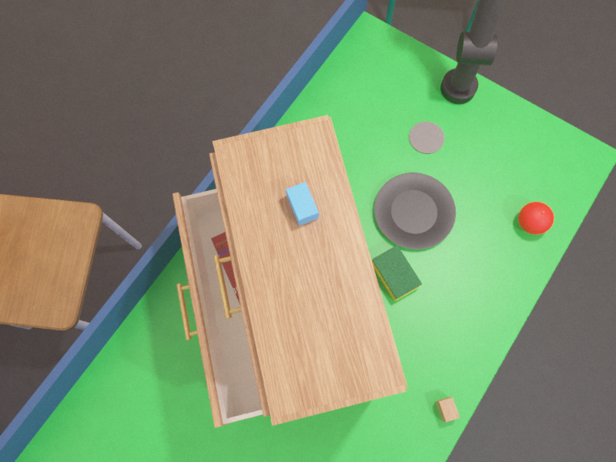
If I'm looking through this camera, how far away is the point at (235,373)? Answer in cm. Answer: About 107.7 centimeters.
quick check: the coaster located at (426,137) or the block located at (447,409) closer to cam? Answer: The block.
Give me the depth of the sponge located at (396,272). Answer in cm. Answer: About 124.2 centimeters.
